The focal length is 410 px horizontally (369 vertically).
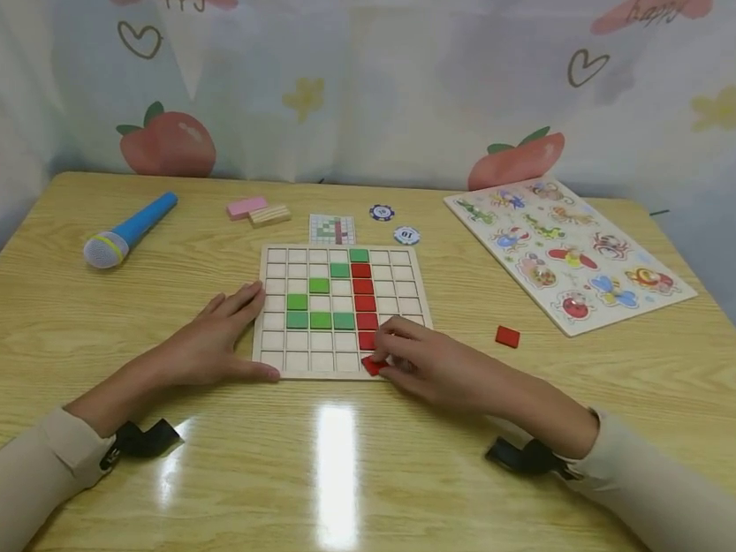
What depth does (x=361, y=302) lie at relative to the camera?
0.541 meters

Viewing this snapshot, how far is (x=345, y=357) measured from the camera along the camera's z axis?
1.611ft

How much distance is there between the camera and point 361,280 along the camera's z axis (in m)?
0.567

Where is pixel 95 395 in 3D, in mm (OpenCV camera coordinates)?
(-242, 120, 336)

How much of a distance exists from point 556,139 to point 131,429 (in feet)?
2.453

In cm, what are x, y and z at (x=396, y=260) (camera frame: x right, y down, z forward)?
(4.0, -2.5, 60.2)

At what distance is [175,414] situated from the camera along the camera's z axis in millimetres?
417

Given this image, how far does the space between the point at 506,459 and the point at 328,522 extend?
0.186 meters

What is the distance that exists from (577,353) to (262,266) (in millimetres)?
411

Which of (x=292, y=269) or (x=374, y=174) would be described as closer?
(x=292, y=269)

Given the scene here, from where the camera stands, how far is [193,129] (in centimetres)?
61.9

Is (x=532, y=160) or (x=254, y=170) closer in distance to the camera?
(x=254, y=170)

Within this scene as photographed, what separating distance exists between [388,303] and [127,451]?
34.8cm

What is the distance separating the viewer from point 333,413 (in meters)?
0.445

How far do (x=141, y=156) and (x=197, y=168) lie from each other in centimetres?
9.6

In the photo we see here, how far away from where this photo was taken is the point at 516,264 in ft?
2.079

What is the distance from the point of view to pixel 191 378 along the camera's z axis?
1.270 ft

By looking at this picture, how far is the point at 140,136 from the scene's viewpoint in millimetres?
601

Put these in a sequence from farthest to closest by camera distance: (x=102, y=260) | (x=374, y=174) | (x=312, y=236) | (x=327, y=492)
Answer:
1. (x=374, y=174)
2. (x=312, y=236)
3. (x=102, y=260)
4. (x=327, y=492)

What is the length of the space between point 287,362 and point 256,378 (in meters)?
0.048

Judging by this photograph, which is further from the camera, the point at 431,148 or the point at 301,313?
the point at 431,148

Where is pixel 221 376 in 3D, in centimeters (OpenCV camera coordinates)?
(-15.1, 11.6, 41.0)

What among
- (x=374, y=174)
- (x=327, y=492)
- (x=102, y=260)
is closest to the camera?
(x=327, y=492)
